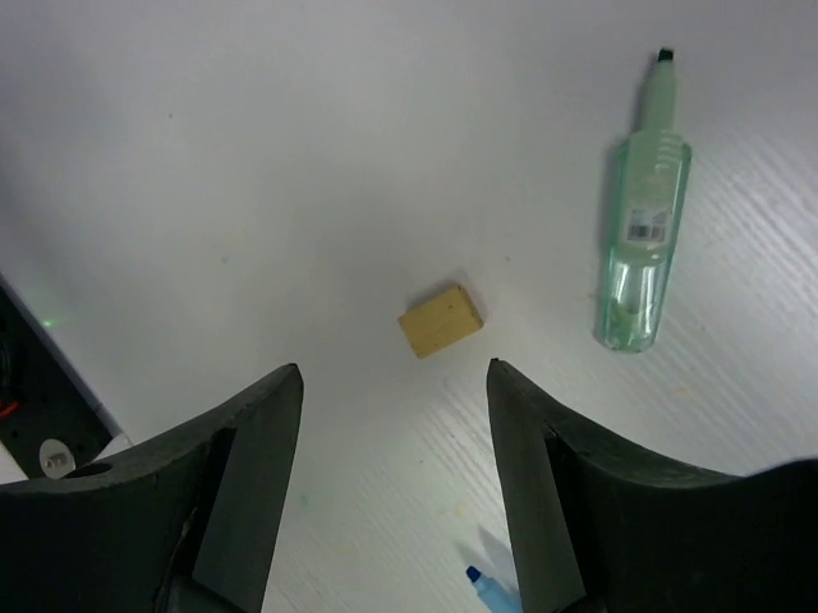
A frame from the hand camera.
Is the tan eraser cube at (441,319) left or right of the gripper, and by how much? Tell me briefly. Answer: Probably 19 millimeters right.
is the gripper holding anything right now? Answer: no, its fingers are open and empty
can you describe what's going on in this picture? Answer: a pale, slightly marked surface seen from above, with a small tan block near the middle and a clear greenish bottle with a black tip over on the right. two dark gripper fingers come in from the bottom, and part of a blue pen-like thing pokes out beside the right one. there's also something black at the left edge.
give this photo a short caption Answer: open gripper above a scuffed white tabletop
